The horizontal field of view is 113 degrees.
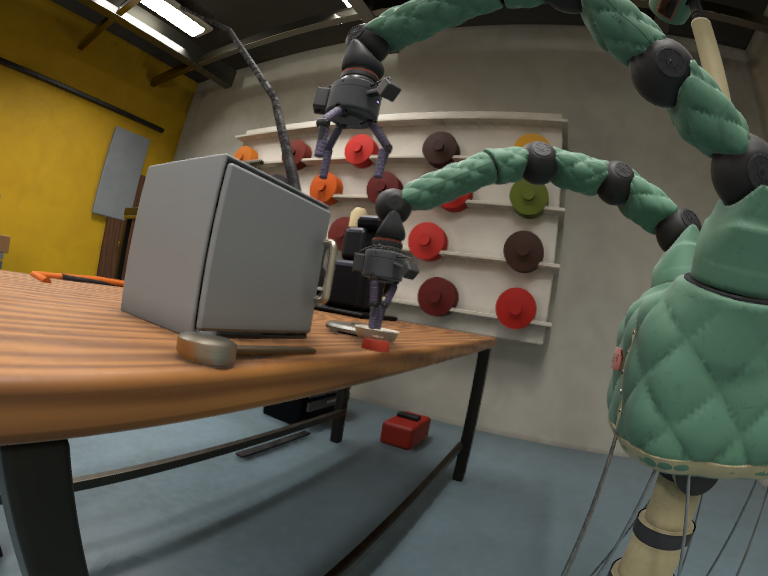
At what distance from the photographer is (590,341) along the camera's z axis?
3055 mm

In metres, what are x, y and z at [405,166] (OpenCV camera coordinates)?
(0.200, -1.131, 3.500)

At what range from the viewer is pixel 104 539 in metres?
0.944

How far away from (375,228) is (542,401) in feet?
7.331

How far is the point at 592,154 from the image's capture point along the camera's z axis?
317.6cm

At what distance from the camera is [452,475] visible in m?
2.279

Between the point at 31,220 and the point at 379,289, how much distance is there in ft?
16.805

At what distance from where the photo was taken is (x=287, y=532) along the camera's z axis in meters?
1.383

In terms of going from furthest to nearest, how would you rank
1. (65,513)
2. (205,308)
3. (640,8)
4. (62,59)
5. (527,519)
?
(62,59)
(640,8)
(527,519)
(205,308)
(65,513)

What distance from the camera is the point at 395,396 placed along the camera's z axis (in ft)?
12.308

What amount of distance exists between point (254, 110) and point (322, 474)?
5009mm

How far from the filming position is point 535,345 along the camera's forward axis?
10.688ft

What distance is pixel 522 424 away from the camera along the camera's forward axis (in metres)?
3.219

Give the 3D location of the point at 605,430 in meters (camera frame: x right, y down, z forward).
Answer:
(1.957, 1.259, 2.897)

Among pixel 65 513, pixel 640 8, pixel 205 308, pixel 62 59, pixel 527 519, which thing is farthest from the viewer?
pixel 62 59

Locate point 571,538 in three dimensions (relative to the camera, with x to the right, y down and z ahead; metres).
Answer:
(0.942, 1.258, 1.515)

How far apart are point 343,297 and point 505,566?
1.553 meters

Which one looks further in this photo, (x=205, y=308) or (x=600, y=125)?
(x=600, y=125)

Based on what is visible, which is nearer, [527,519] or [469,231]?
[527,519]

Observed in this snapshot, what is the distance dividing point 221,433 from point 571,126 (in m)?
3.978

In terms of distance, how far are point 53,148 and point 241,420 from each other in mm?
4789

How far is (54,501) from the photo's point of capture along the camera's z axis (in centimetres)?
21.5

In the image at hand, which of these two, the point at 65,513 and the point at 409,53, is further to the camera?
the point at 409,53
